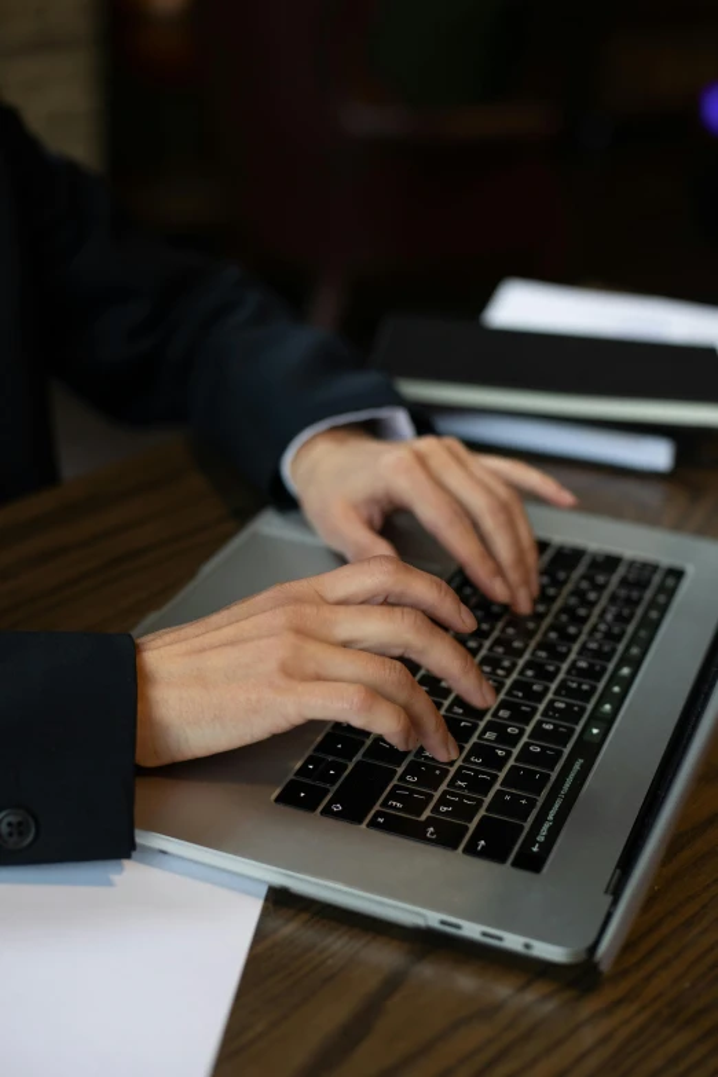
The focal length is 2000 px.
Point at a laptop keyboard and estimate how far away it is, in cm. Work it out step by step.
Location: (519, 729)
Edges: (370, 828), (678, 570)
Span in the image = sqrt((678 - 370)^2 + (828 - 570)^2) = 402 px
Real span: about 20.0 cm
Distance from the camera = focal length * real span / span in the image = 2000 * 20.0 / 402 = 99.5 cm
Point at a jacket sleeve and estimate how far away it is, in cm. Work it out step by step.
Location: (176, 326)
Edges: (17, 194), (314, 422)
Span in the image = sqrt((314 - 17)^2 + (422 - 194)^2) = 374 px
Real span: about 27.2 cm
Distance from the camera = focal length * real span / span in the image = 2000 * 27.2 / 374 = 145.5 cm
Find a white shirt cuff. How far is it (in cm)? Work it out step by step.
Location: (380, 416)
Edges: (282, 457), (407, 413)
Span in the image = sqrt((407 - 282)^2 + (457 - 413)^2) = 133 px
Real span: about 8.6 cm
Distance from the camera = focal length * real span / span in the image = 2000 * 8.6 / 133 = 129.3 cm
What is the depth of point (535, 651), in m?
1.077
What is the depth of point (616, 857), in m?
0.912
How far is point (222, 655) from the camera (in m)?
0.985
